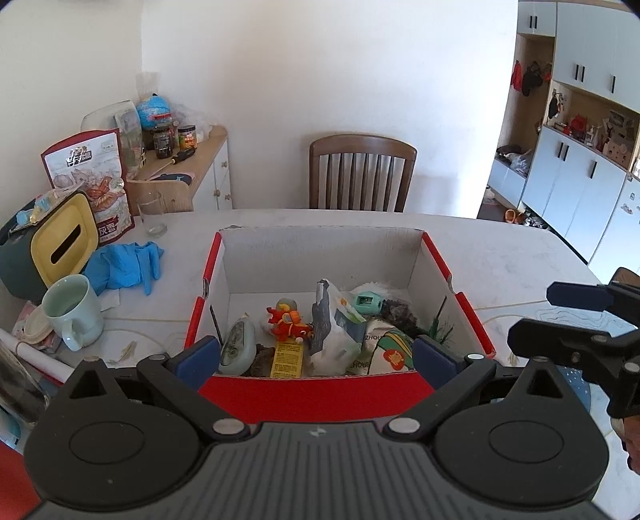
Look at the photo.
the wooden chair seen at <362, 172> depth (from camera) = 123.1 centimetres
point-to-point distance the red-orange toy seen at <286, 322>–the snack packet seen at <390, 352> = 11.8 centimetres
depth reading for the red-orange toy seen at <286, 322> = 32.8 centimetres
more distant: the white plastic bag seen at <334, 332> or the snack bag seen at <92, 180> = the snack bag
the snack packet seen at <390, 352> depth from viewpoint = 28.0 centimetres
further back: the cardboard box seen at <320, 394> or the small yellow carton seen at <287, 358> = the small yellow carton
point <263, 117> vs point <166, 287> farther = point <263, 117>
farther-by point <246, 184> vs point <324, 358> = 95.4 centimetres
